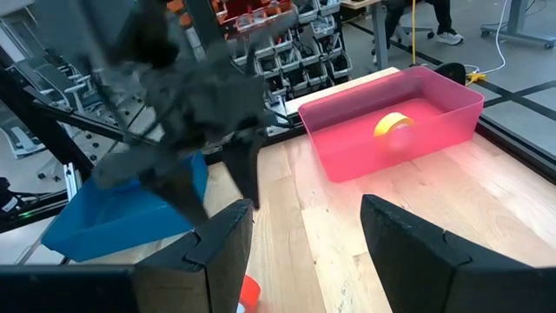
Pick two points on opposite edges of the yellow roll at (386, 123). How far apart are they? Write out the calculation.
True span: about 4.7 cm
Edges: (375, 127), (406, 117)
Span in the image = sqrt((406 - 375)^2 + (127 - 117)^2) = 33 px
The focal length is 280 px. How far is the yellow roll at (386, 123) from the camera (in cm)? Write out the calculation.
Depth = focal length * true span / span in the image = 280 * 4.7 / 33 = 39.9 cm
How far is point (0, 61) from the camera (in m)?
0.466
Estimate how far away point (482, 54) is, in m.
2.383
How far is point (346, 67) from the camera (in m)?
2.233
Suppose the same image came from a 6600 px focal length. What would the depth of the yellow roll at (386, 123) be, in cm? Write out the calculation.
Depth = focal length * true span / span in the image = 6600 * 4.7 / 33 = 940.0 cm
